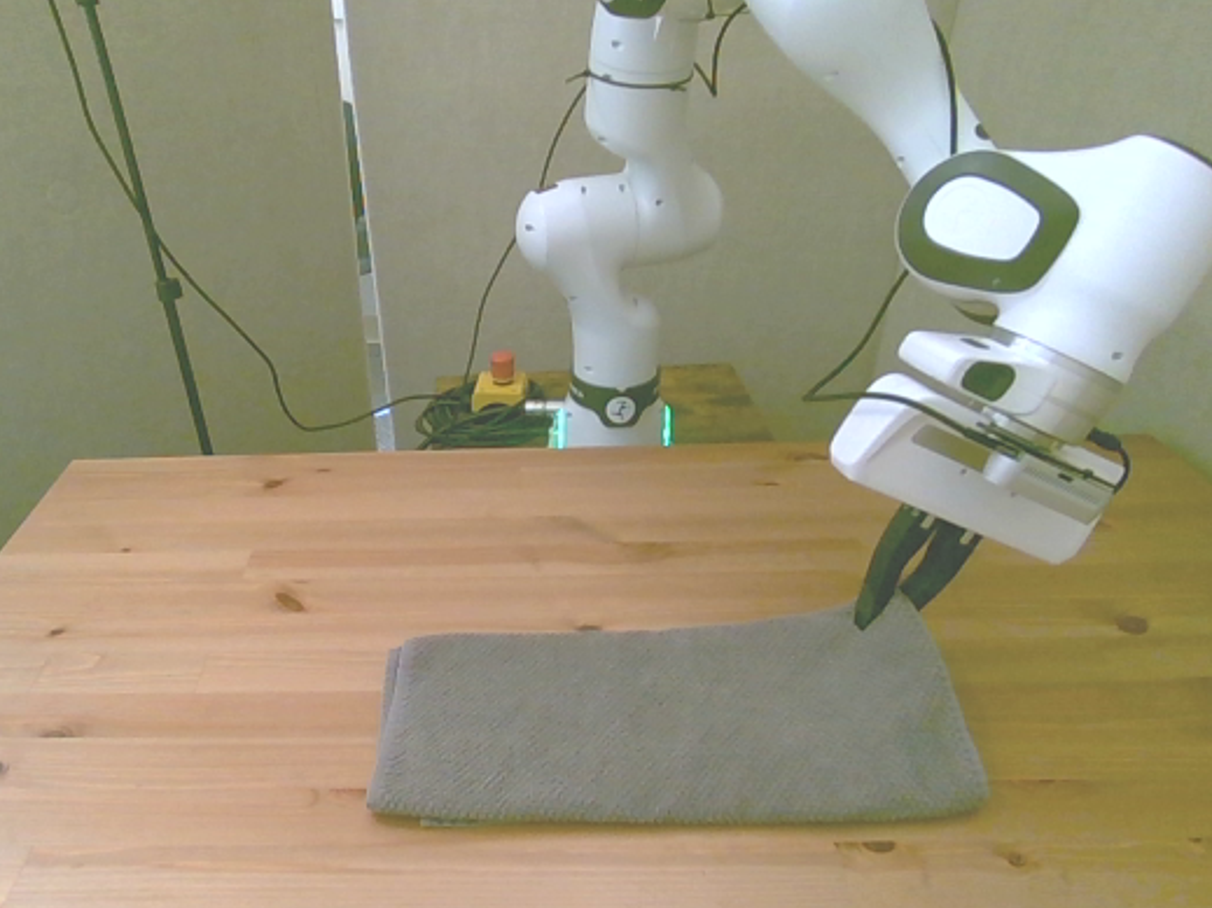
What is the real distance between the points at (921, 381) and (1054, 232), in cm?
11.4
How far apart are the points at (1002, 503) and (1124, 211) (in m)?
0.191
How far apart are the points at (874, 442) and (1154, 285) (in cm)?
17.5
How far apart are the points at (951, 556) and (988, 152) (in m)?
0.267
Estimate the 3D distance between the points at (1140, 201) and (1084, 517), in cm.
21.1
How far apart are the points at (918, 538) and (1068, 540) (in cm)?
10.6
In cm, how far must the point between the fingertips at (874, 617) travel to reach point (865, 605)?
1.7
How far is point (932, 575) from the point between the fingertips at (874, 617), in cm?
5.1
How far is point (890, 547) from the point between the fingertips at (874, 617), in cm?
5.9
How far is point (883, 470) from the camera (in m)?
0.606
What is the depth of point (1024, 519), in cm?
63.2
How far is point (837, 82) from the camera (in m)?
0.713
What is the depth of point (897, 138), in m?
0.728
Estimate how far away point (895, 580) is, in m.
0.652
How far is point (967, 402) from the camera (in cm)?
58.1
